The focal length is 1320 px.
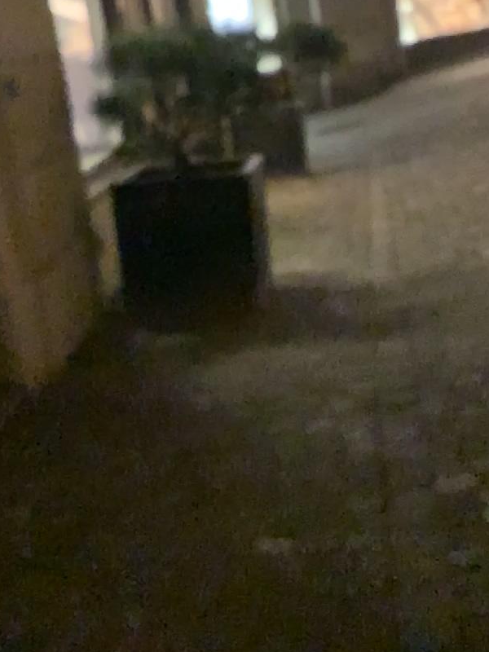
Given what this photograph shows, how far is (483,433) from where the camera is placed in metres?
3.60

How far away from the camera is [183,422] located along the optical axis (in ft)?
13.4

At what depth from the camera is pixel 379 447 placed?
3643 mm

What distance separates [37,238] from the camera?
4.91m

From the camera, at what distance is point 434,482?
10.9 feet

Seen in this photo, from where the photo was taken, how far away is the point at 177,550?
3139 millimetres

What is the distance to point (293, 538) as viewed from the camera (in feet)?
10.3
